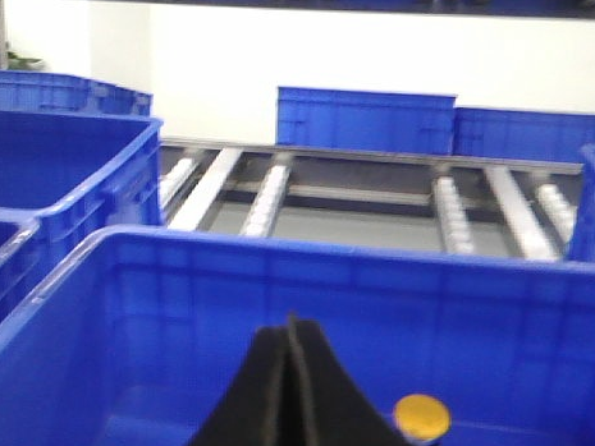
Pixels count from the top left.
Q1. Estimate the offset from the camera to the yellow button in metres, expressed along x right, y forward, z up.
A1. [0.096, 0.441, -0.150]

